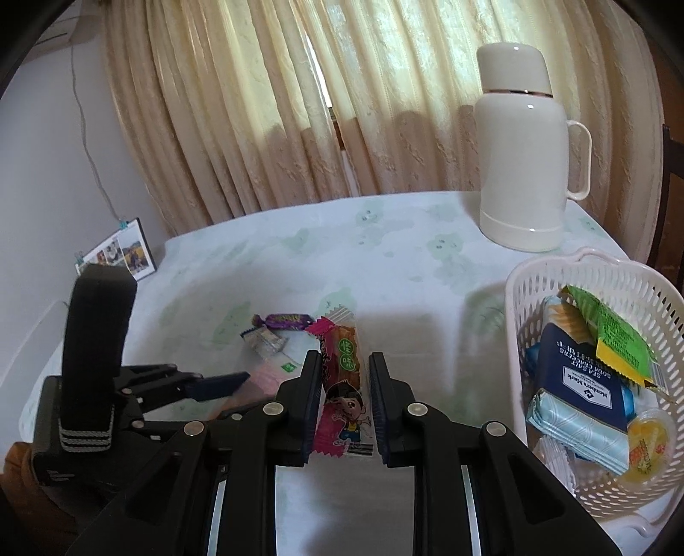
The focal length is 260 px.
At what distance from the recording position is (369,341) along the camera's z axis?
21.9cm

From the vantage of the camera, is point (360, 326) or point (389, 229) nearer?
point (360, 326)

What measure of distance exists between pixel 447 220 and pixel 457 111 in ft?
1.85

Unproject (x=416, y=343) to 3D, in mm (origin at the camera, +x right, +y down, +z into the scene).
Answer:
(59, 43, 203)

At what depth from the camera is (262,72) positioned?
0.64m

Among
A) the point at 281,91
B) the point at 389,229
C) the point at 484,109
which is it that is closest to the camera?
the point at 484,109

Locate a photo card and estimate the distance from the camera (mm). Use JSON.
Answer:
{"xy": [118, 253], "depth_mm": 485}

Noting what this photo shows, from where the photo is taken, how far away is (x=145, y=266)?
509mm

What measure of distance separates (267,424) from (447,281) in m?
0.23

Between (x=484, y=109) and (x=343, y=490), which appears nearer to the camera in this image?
(x=343, y=490)

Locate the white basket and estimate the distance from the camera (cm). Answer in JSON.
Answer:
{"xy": [529, 278], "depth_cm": 13.4}

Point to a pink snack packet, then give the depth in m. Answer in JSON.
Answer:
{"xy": [342, 384], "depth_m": 0.108}

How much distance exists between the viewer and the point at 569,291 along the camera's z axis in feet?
0.41

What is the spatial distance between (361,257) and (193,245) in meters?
0.43

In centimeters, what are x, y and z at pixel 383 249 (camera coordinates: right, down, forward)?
(5.1, -5.1, 32.8)

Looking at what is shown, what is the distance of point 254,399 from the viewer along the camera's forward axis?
0.19 meters

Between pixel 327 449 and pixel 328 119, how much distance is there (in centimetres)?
86.4

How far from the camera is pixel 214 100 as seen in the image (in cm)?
69.3

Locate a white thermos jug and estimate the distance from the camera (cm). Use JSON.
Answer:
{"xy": [523, 171], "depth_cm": 21.1}

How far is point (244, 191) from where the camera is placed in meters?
0.92

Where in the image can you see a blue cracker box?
(581,384)

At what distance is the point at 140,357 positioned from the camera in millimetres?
273
